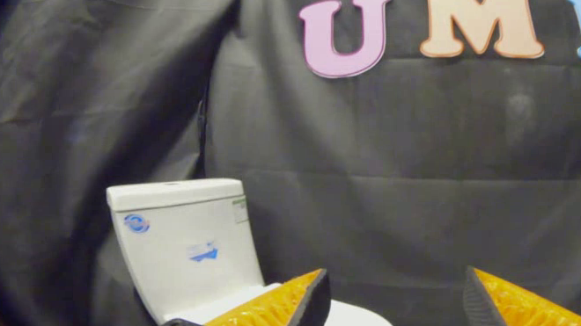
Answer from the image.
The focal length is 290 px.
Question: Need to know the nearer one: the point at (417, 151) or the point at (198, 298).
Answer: The point at (198, 298)

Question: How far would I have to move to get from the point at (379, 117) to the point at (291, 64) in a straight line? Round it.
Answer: ~35 centimetres

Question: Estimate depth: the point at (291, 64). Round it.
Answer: ~86 centimetres

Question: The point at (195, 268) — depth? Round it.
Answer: ~59 centimetres

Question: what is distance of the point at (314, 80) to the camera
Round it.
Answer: ~82 centimetres

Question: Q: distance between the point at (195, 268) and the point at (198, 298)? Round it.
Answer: ~8 centimetres

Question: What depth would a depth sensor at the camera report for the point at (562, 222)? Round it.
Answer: ~48 centimetres

